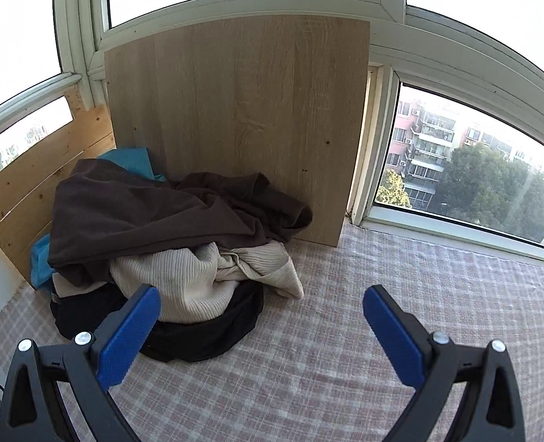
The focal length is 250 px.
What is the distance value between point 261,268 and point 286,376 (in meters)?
0.142

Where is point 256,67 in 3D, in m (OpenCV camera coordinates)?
(-0.016, -0.181, 0.247)

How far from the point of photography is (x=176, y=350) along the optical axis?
9.56 inches

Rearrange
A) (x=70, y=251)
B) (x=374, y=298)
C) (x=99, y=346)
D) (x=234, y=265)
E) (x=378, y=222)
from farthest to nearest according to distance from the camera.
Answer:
(x=378, y=222) → (x=234, y=265) → (x=70, y=251) → (x=374, y=298) → (x=99, y=346)

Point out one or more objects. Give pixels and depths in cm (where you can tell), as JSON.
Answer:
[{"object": "cream ribbed knit", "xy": [196, 279]}, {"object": "dark brown garment", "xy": [140, 211]}, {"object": "pine plank panel", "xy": [44, 173]}, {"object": "black garment", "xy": [200, 335], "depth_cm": 26.1}, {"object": "pink checked cloth", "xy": [432, 294], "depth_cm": 31.0}, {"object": "blue garment", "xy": [128, 160], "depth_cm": 36.1}]

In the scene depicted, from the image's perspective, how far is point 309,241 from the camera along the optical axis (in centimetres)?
40.0

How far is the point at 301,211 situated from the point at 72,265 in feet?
1.023

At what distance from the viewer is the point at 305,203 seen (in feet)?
1.166

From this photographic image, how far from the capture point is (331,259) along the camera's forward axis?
37.3 centimetres

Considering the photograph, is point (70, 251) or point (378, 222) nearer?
point (70, 251)

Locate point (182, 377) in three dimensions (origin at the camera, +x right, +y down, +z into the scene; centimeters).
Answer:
(-10.4, 18.9, 23.4)

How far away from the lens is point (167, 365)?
243 mm

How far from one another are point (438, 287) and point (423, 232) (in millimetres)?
128

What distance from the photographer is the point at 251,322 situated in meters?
0.292

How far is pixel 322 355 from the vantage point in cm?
26.0

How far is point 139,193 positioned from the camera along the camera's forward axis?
11.55 inches

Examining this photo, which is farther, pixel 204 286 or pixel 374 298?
pixel 204 286

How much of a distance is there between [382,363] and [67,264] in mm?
394
